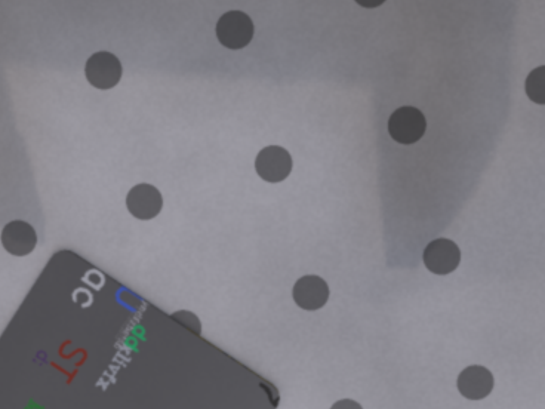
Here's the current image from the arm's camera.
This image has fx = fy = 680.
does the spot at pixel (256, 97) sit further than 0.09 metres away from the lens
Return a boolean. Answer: True
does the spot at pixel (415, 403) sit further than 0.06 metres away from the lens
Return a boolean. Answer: True
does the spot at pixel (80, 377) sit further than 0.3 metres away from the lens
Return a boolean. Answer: False
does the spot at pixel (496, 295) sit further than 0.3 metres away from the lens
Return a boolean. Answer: False
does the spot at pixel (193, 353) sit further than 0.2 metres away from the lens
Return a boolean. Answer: False
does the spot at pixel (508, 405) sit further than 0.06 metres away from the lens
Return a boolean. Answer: True
